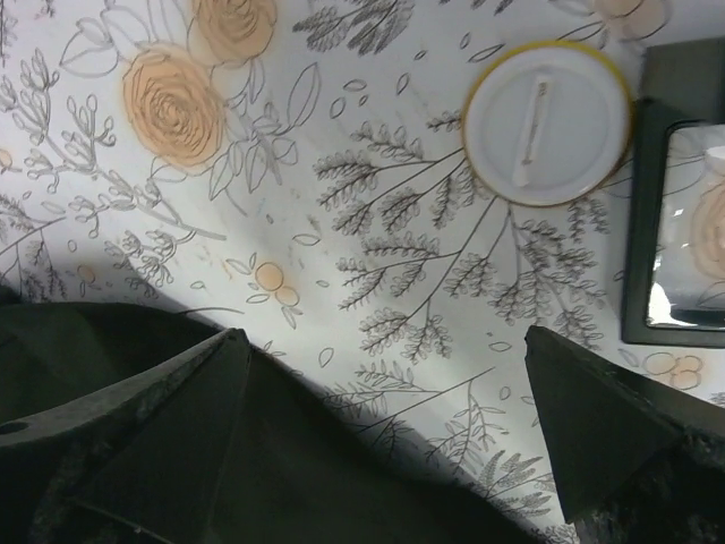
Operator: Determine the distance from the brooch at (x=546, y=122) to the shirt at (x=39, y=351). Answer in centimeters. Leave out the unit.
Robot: 21.4
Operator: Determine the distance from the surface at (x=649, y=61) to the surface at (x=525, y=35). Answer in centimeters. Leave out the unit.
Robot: 3.0
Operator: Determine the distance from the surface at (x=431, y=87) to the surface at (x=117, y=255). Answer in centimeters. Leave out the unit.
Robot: 14.8
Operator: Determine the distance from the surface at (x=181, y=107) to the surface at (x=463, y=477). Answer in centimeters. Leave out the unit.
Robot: 17.7
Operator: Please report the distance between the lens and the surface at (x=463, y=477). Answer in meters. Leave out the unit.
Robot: 0.201
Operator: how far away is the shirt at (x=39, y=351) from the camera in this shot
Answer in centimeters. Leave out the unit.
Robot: 21.0
